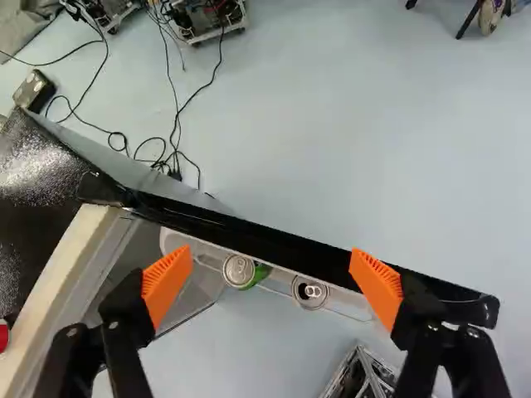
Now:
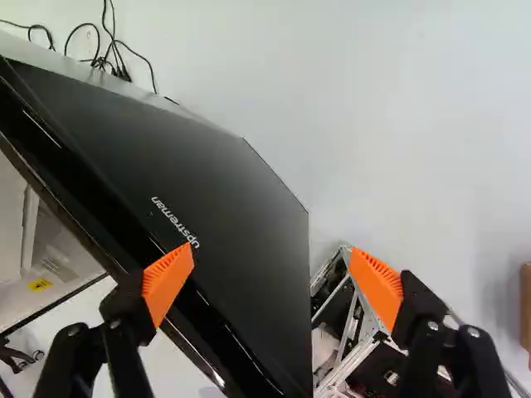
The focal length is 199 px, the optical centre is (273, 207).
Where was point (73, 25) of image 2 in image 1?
[146, 137]
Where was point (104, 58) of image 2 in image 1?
[164, 161]
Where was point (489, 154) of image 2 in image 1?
[488, 257]
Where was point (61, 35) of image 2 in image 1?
[135, 142]
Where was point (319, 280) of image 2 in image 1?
[335, 389]
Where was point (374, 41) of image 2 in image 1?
[371, 166]
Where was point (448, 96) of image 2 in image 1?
[438, 207]
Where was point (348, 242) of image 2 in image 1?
[364, 341]
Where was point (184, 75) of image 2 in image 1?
[224, 178]
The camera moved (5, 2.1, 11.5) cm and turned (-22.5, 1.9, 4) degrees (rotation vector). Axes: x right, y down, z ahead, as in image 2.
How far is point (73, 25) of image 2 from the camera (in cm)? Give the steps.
Same point in image 1: (146, 137)
Lens distortion: too large to triangulate
Estimated depth: about 93.2 cm
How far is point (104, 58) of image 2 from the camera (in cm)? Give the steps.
Same point in image 1: (164, 161)
Lens distortion: too large to triangulate
Estimated depth: about 93.7 cm
